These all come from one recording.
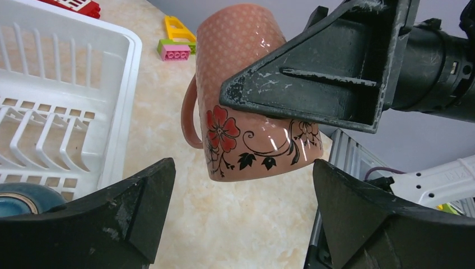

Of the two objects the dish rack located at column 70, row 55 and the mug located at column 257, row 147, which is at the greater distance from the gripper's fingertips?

dish rack

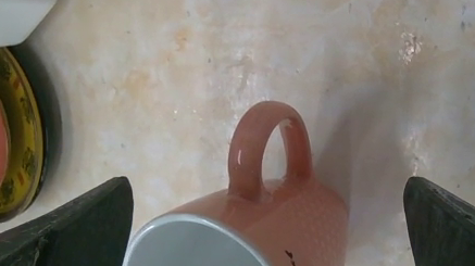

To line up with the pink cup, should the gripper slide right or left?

left

